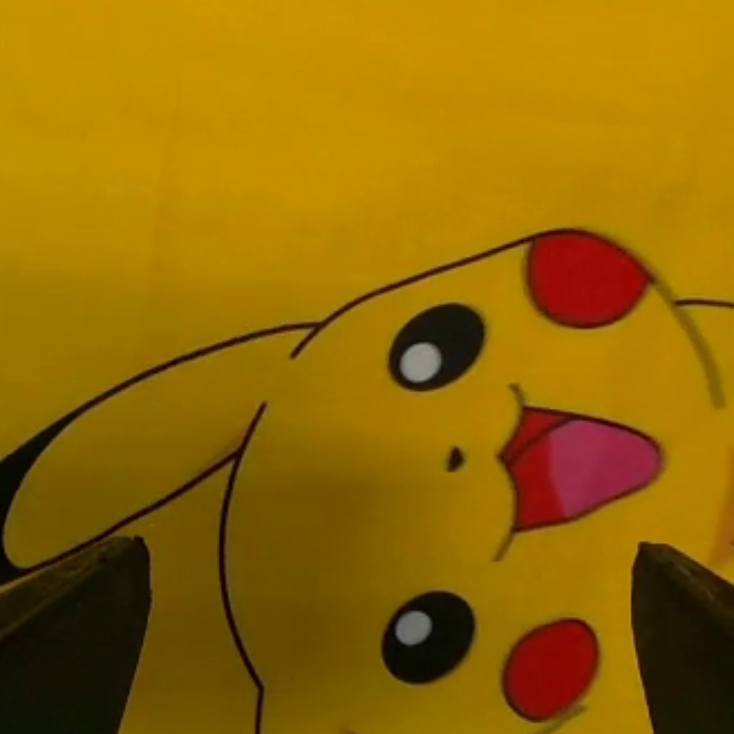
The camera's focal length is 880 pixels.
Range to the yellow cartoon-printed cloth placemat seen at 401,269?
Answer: approximately 246 mm
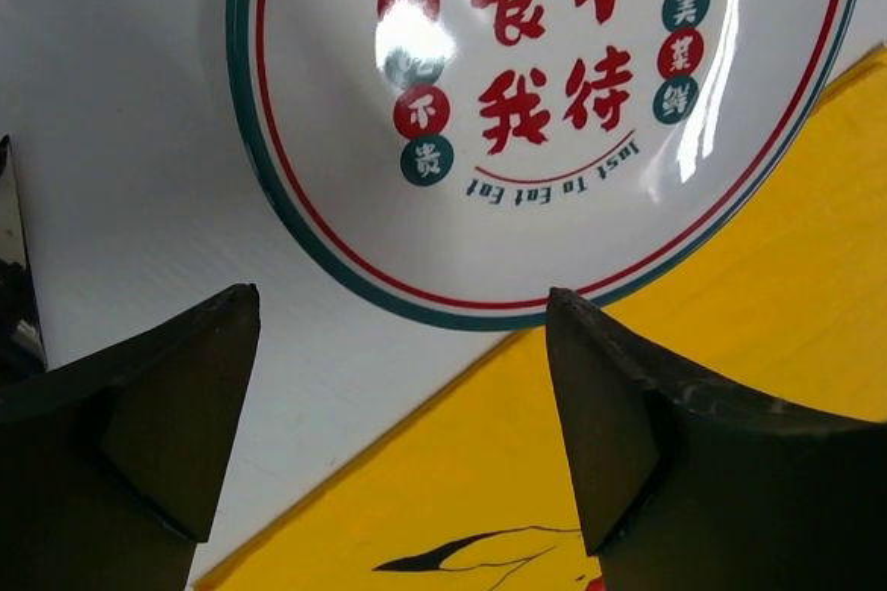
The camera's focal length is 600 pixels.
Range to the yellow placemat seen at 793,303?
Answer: approximately 305 mm
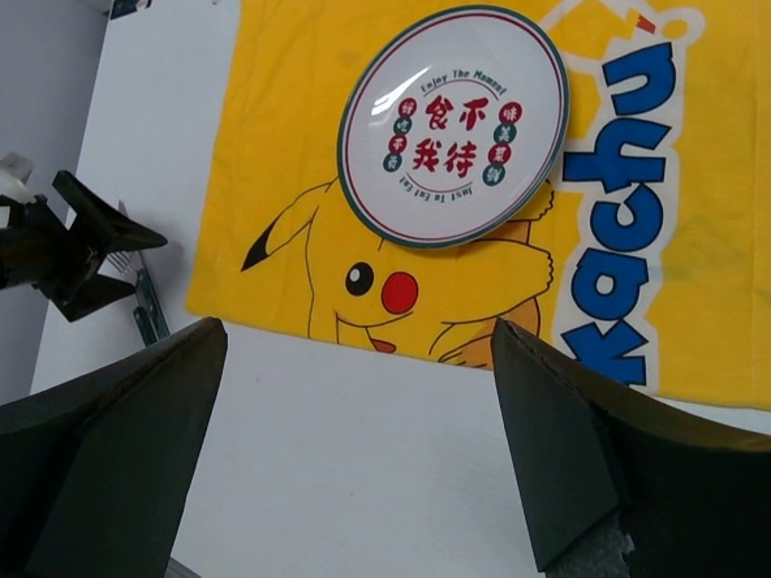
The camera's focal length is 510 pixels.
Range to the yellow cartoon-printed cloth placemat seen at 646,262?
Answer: approximately 328 mm
